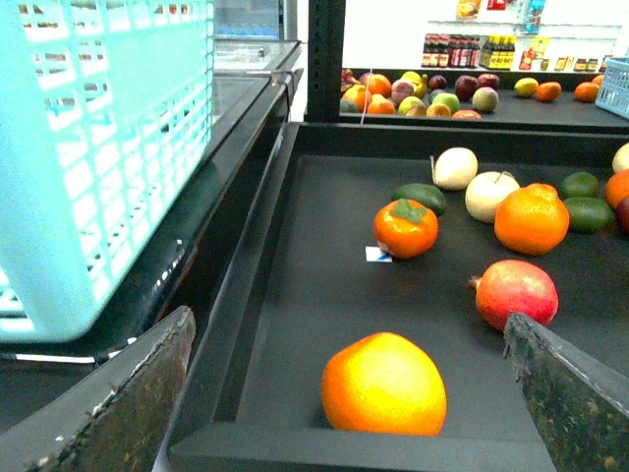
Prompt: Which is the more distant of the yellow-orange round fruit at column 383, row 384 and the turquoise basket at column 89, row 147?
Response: the yellow-orange round fruit

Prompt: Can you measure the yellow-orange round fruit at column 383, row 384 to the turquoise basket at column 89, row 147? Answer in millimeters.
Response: roughly 239 mm

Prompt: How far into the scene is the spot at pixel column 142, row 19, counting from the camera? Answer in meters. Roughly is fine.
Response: roughly 0.23 m

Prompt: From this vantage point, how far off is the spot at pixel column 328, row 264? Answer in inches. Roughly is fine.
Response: roughly 22 in

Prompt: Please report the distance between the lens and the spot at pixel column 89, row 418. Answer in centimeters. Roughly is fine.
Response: roughly 6 cm

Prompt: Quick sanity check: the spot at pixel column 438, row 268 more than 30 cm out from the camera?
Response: yes

